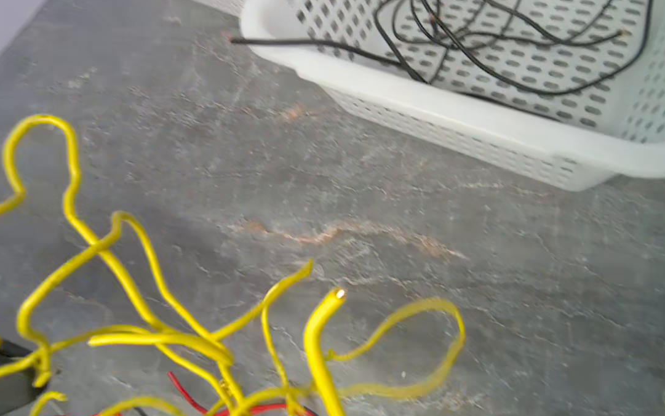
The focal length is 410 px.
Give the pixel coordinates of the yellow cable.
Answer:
(313, 348)

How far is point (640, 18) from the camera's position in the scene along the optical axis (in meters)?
0.294

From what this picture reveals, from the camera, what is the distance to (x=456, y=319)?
25.7 centimetres

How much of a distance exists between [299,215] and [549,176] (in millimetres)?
176

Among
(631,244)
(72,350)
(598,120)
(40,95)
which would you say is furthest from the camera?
(40,95)

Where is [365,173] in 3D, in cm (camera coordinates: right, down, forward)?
(2.7, -2.4, 31.9)

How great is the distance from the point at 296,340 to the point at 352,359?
41mm

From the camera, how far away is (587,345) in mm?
230

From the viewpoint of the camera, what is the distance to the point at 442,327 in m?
0.258

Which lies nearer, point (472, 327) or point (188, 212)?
point (472, 327)

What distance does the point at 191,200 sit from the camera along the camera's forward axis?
35.9 cm

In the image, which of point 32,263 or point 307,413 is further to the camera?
point 32,263

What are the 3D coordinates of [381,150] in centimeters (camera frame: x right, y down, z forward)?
(4.0, -4.1, 32.3)

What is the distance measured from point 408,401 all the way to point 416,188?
0.136 m

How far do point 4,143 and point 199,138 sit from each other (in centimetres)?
24.5

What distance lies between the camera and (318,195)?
12.75 inches

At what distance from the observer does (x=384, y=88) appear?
0.211 m

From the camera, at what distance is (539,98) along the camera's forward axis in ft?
0.958
